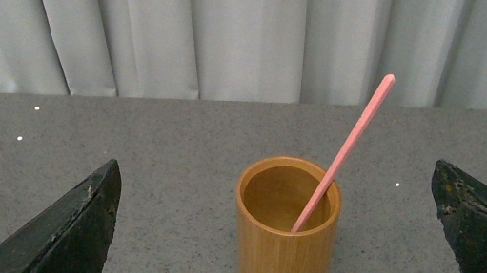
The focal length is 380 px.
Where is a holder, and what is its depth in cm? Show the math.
Position in the image: (287, 237)
Opposite edges: (238, 232), (336, 232)
Apparent span = 336 - 238 = 98 px
Physical span ≈ 7.5 cm
Depth = focal length × physical span / apparent span = 380 × 7.5 / 98 = 29.1 cm
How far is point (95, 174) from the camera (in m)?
0.091
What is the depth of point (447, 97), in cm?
69.1
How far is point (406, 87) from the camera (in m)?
0.642
